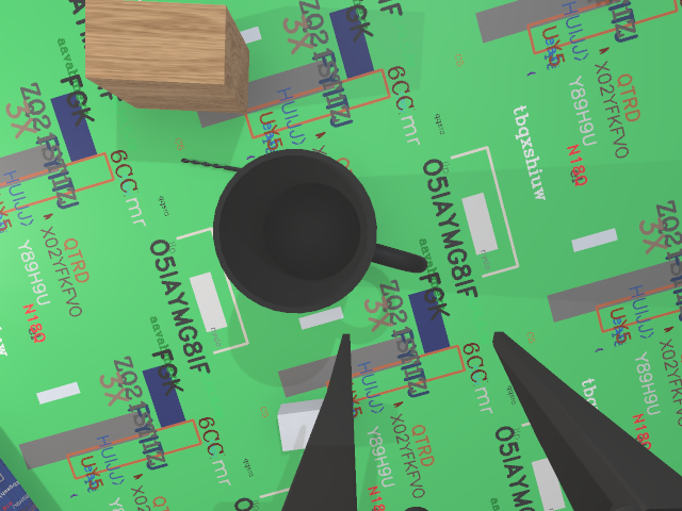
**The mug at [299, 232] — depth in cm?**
26.4

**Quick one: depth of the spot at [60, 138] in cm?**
26.4

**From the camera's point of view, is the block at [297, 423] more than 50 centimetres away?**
nope

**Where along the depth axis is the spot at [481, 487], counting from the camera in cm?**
28.1

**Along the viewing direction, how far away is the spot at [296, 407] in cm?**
26.9

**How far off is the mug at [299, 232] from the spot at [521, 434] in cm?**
23.6

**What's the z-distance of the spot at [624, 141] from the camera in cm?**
26.2

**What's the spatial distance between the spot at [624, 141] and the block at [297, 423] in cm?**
32.1

